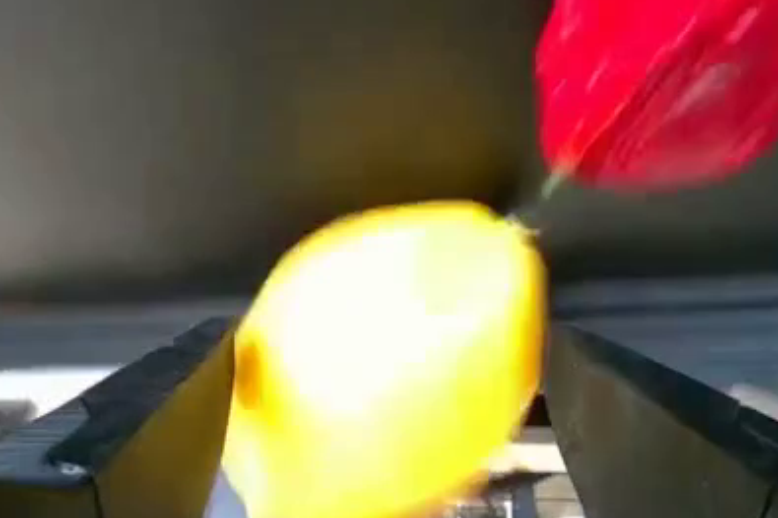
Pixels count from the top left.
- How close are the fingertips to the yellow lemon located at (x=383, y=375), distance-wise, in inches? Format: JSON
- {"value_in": 0.4}
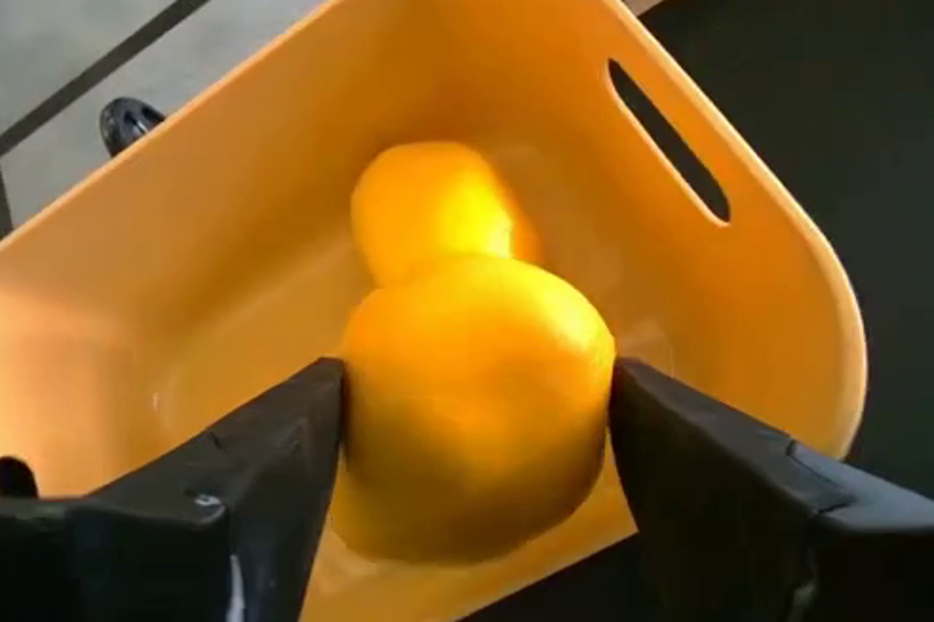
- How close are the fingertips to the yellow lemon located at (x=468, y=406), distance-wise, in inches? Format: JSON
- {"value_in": 0.6}
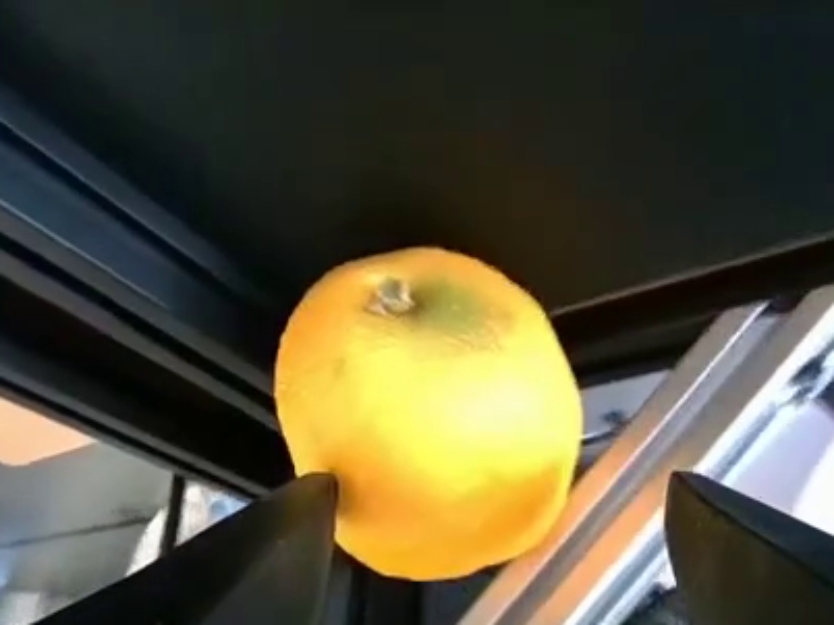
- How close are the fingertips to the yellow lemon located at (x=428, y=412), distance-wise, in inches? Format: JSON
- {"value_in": 0.7}
